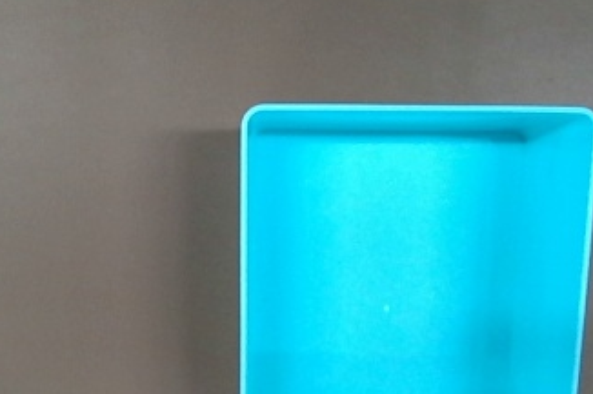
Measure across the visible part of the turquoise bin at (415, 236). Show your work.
Real size ~ 25.7 cm
Edge pixels: (242, 326), (580, 330)
Apparent size = sqrt((580 - 242)**2 + (330 - 326)**2) = 338 px
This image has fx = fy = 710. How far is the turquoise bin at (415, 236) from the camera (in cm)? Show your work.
Distance from the camera = focal length * real size / apparent size = 710 * 25.7 / 338 = 54.0 cm
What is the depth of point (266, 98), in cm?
56.1
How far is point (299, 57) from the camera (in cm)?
55.6
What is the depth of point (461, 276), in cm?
58.4
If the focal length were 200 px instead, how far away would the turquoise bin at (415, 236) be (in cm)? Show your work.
Distance from the camera = focal length * real size / apparent size = 200 * 25.7 / 338 = 15.2 cm
